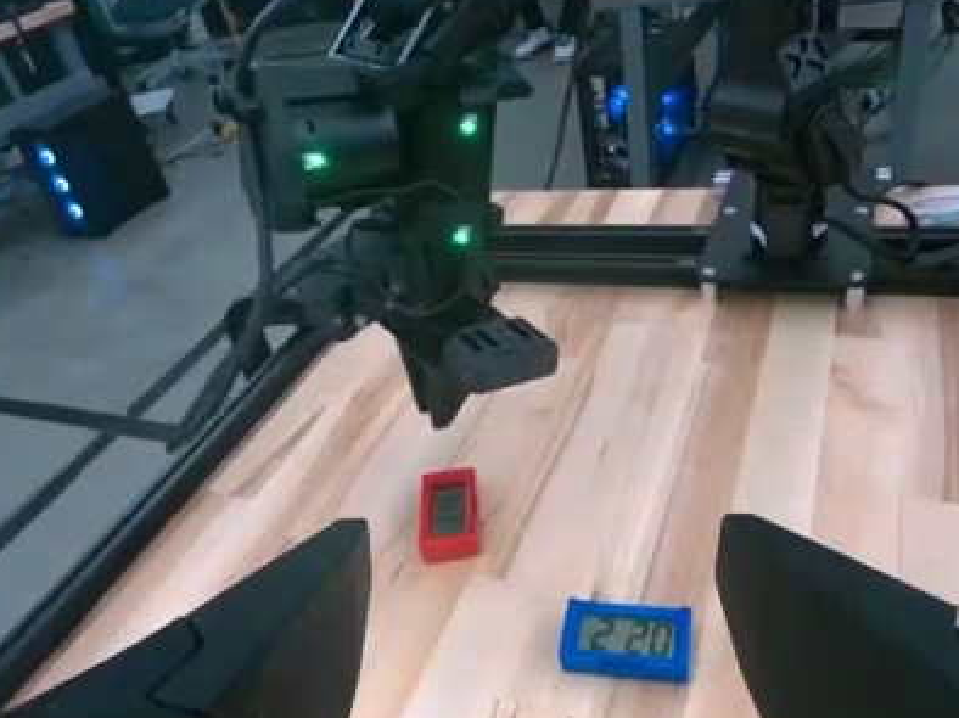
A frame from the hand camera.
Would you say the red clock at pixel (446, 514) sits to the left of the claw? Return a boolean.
true
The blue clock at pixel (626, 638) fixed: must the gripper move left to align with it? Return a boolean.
false
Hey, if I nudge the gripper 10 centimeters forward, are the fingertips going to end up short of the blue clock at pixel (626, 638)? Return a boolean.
true
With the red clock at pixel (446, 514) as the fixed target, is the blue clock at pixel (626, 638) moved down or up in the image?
up
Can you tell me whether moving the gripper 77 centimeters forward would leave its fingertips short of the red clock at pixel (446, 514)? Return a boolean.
false
